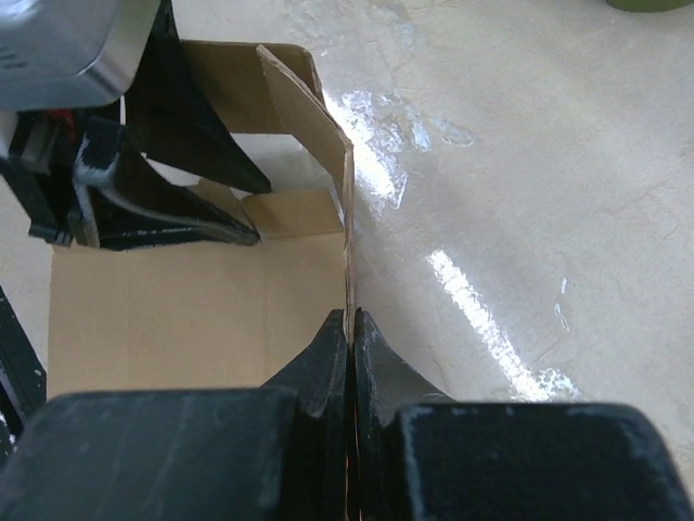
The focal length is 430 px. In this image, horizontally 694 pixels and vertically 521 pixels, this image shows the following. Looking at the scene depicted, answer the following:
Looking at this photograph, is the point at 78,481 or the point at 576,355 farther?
the point at 576,355

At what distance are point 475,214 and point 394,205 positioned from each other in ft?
0.17

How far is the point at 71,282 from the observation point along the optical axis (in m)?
0.28

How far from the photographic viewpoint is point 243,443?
0.102ft

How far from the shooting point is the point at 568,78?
0.27 m

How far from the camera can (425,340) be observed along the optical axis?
26.5 cm

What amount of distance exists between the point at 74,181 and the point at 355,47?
21.8cm

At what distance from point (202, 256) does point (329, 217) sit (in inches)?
3.50

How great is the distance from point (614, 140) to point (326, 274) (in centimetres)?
19.6

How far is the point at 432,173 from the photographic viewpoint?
0.899 ft

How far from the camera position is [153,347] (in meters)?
0.28

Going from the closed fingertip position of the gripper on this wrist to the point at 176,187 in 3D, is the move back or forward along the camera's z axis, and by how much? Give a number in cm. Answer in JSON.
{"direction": "forward", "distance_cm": 3.4}

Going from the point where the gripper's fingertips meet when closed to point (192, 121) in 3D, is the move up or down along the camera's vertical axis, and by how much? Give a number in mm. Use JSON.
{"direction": "up", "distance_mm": 82}

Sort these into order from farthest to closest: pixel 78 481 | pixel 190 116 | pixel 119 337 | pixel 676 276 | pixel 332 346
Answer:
pixel 119 337, pixel 676 276, pixel 190 116, pixel 332 346, pixel 78 481

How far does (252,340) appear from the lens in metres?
0.27

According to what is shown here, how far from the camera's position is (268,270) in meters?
0.28

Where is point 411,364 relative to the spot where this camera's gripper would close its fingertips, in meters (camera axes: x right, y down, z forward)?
(0.036, 0.042, 0.115)

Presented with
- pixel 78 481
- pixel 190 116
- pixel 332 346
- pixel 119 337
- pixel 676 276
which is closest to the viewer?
pixel 78 481

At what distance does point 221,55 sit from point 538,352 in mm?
232

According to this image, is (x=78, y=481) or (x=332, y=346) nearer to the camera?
(x=78, y=481)

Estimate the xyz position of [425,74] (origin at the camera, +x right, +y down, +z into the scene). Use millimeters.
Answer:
(46, -127, 281)

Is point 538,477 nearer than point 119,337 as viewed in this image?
Yes

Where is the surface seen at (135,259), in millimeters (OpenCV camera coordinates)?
(-148, -5, 285)

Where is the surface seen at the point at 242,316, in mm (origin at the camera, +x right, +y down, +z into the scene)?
(-73, 32, 275)

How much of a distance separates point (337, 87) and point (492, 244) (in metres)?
0.15

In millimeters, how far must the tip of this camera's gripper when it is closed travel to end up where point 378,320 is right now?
123

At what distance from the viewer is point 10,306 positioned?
1.023 feet
